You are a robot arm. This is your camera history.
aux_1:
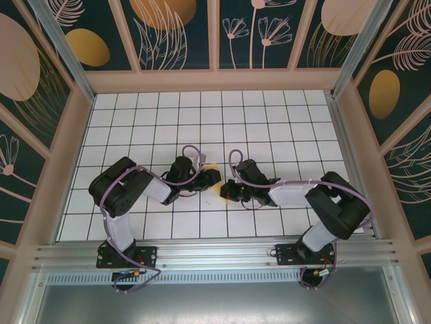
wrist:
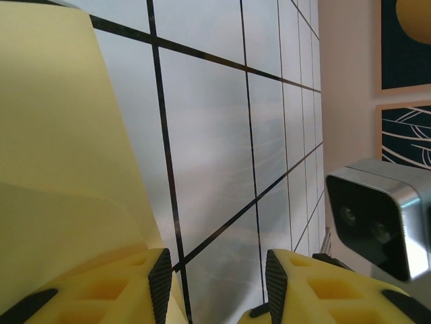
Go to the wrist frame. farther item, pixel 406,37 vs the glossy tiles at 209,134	Pixel 406,37.
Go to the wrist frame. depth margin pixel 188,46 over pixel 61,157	6 cm.
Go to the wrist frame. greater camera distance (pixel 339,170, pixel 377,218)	Pixel 339,170.
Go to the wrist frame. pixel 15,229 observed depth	6 cm.
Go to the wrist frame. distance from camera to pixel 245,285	19 cm.
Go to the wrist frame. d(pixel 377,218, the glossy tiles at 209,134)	9 cm.
